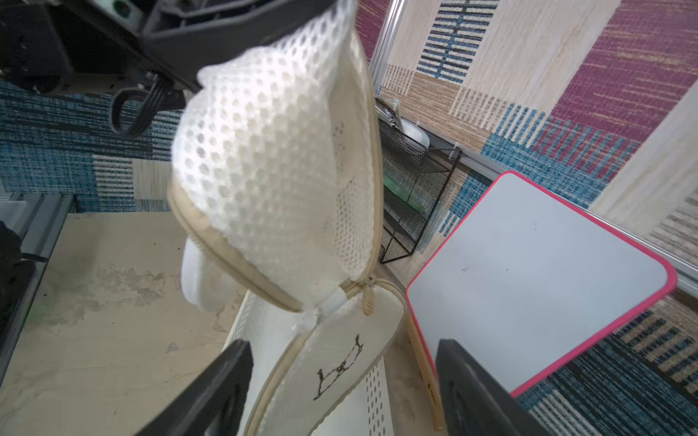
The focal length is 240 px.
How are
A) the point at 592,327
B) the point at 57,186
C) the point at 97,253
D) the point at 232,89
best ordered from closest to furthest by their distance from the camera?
the point at 232,89 < the point at 592,327 < the point at 97,253 < the point at 57,186

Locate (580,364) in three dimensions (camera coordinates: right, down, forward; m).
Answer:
(0.418, 0.246, 0.434)

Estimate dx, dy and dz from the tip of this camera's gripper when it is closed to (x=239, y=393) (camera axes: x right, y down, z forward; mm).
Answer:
(-38, 8, -9)

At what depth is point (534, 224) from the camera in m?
0.40

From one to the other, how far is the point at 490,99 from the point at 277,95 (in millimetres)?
596

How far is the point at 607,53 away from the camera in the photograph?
387 millimetres

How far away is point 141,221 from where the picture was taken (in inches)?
23.57

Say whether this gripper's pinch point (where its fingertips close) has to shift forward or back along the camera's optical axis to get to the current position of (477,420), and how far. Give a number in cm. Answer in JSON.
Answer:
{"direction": "back", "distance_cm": 2.4}

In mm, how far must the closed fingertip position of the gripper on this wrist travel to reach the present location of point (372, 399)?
390

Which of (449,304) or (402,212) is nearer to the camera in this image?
(449,304)

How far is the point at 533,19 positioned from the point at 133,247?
3.002ft

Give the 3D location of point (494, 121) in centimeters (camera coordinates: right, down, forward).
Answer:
(32.3, -18.9, 52.8)

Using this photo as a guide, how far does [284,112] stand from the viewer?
0.09 meters

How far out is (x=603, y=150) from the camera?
0.40m

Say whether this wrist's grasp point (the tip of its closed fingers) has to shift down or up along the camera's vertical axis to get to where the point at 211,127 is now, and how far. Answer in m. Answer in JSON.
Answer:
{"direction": "up", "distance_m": 0.078}

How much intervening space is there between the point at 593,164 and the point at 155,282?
820mm

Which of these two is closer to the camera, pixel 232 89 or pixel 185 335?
pixel 232 89

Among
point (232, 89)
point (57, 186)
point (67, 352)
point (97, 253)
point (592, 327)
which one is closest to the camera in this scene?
point (232, 89)

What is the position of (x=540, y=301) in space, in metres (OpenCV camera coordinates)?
(0.284, 0.115, 0.356)

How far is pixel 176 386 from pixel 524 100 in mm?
763

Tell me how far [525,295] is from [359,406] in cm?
32.1

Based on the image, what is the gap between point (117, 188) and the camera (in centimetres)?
62.8

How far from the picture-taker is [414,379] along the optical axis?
498 mm

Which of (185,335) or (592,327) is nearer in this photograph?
(592,327)

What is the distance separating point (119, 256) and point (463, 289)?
0.69 meters

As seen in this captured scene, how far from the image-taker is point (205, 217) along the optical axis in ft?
0.27

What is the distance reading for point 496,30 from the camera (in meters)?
0.51
